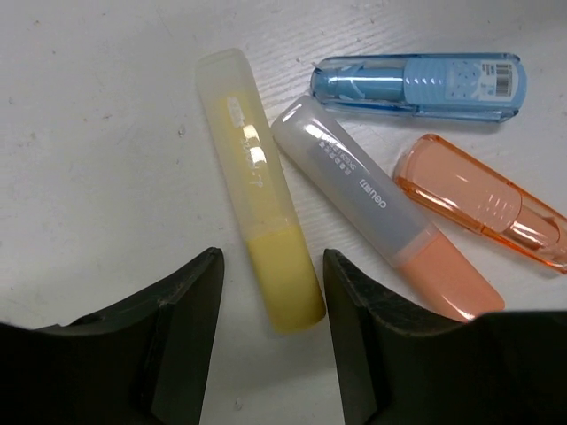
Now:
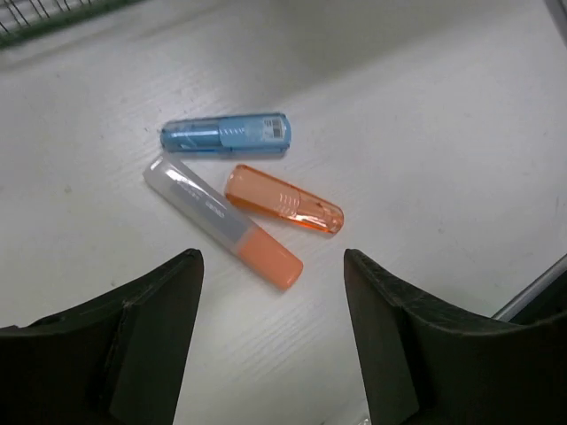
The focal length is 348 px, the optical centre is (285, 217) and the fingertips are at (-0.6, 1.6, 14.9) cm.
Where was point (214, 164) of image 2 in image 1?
[386, 129]
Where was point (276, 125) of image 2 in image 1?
[503, 73]
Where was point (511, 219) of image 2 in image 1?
out of view
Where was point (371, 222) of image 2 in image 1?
out of view
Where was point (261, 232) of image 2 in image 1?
[445, 246]
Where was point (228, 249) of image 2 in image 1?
[382, 255]
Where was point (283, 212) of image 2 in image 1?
[487, 223]
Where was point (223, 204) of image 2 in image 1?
[389, 189]
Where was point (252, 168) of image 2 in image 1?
[449, 143]
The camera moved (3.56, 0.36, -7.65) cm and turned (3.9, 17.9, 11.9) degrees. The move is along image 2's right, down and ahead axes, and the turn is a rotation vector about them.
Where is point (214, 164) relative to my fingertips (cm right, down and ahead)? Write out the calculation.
Match in image 1: (386, 129)
Lens distortion: small
With the camera's turn undone = (386, 129) rotated by (-3.9, -17.9, -11.9) degrees = (258, 149)
Parallax in x = 258 − 214 = 44 px
Pixels from centre = 258 − 285 = -27 px
Depth = (focal length × move right − pixels from centre × move ahead) / parallax = (348 × 3.56 − (-27) × (-7.65)) / 44 = (1238.88 − 206.55) / 44 = 1032.33 / 44 = 23.5 cm
Right of the camera = (x − centre x) × depth / focal length = (214 − 285) × 23.5 / 348 = -4.8 cm
Down from the camera = (y − centre y) × depth / focal length = (164 − 217) × 23.5 / 348 = -3.6 cm
From the fingertips = (right, down, depth) − fingertips = (-4.8, -3.6, 23.5) − (-0.6, 1.6, 14.9) = (-4.2, -5.2, 8.6) cm
Between the fingers? no
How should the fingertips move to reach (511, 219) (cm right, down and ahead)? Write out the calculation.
Match in image 1: out of view, so can't triangulate
Estimated depth ≈ 29.6 cm
Right of the camera ≈ 19.5 cm
Down from the camera ≈ 0.1 cm
From the fingertips = (right, down, depth) − fingertips = (19.5, 0.1, 29.6) − (-0.6, 1.6, 14.9) = (20.1, -1.5, 14.7) cm
Between the fingers? no
